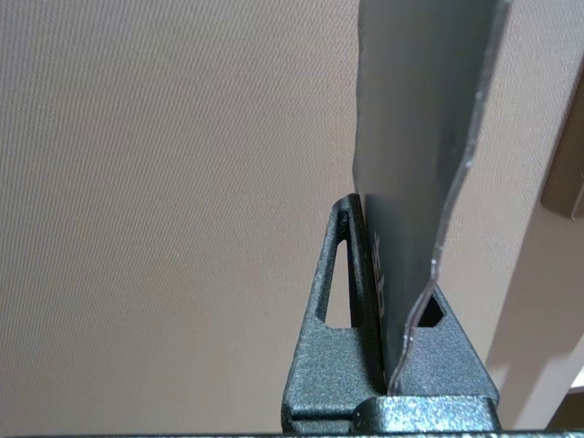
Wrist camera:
The camera is separated from the surface at x=567, y=35 by 16.0 cm.
The camera is separated from the surface at x=484, y=191 by 20.9 cm.
The camera is separated from the surface at x=237, y=198 by 20.0 cm.
The camera is separated from the surface at x=237, y=325 by 25.4 cm.
The camera is separated from the surface at x=202, y=165 by 18.7 cm.
The camera is separated from the surface at x=43, y=354 by 25.3 cm.
The distance from the camera to the surface at x=503, y=274 comes out to 25.1 cm.
